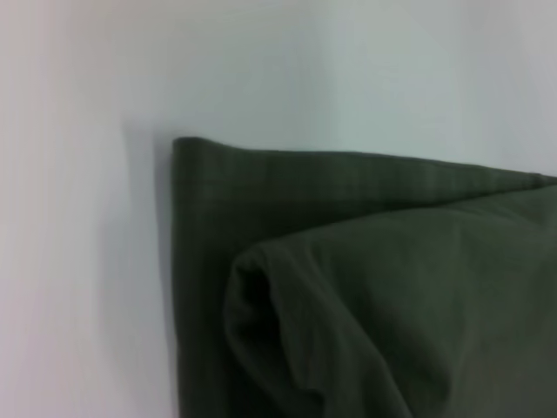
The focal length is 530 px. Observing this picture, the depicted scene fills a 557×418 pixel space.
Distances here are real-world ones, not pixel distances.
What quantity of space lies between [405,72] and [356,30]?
1.59 inches

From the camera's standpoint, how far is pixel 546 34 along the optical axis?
416 millimetres

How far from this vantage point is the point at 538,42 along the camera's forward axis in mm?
405

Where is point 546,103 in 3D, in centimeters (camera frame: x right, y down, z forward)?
(20.5, -8.2, 40.1)

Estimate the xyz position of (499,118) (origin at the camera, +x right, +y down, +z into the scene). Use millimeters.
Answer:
(150, -62, 353)

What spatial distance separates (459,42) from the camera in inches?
13.06

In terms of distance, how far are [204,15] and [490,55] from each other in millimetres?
227

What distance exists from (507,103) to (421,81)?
98 millimetres

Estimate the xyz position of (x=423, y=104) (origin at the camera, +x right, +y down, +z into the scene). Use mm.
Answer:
(85, -61, 299)

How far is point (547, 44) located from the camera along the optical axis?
1.366ft

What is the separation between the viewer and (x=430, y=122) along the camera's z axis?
11.86 inches

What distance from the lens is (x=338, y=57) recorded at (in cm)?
25.8

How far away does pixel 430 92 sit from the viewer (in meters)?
0.305

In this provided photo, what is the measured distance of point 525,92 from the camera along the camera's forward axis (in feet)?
1.249

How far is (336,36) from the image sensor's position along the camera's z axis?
25.9 centimetres

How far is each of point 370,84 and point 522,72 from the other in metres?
0.174

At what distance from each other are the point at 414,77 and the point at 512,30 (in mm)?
135

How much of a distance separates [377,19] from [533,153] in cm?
17.2
